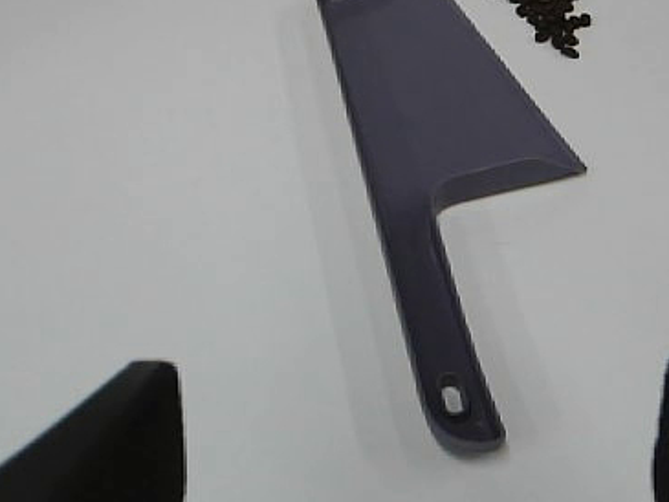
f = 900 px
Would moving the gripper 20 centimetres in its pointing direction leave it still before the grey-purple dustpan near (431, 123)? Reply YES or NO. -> YES
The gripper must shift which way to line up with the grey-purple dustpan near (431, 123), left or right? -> right
